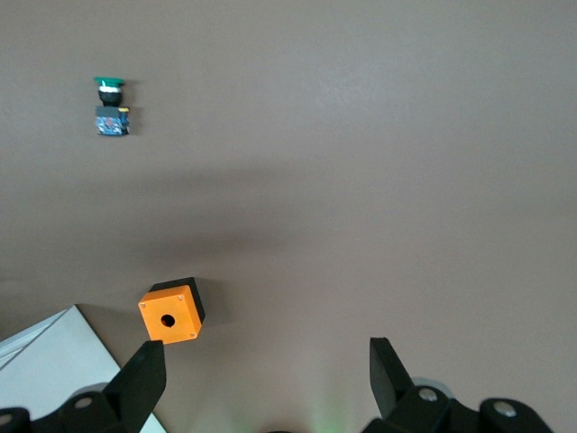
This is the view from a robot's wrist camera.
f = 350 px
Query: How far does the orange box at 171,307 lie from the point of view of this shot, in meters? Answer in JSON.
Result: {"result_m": 0.526}
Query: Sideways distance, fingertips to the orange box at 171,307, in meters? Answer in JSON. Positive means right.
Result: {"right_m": -0.166}
